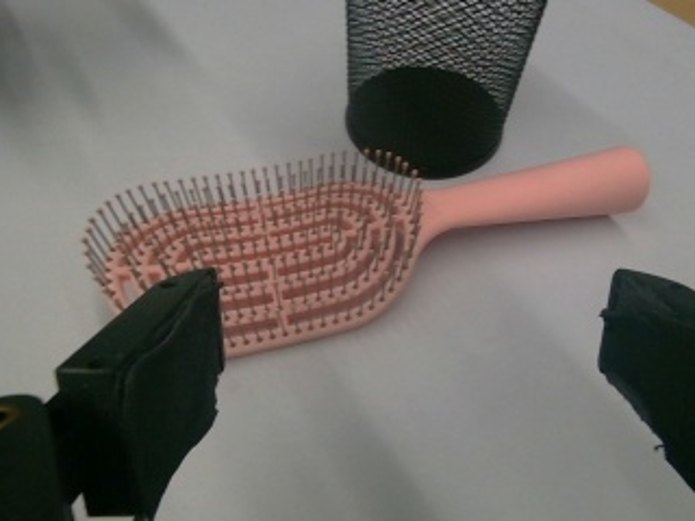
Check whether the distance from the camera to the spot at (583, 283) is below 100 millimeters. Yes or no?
No
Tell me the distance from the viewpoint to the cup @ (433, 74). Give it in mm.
184 millimeters.
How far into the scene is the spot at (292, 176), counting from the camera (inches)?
The depth is 8.9 inches.
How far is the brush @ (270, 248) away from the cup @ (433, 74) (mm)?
Straight line: 94 millimeters.
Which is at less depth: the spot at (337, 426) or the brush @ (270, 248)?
It's the spot at (337, 426).
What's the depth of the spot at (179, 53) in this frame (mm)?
That's 277 millimeters.
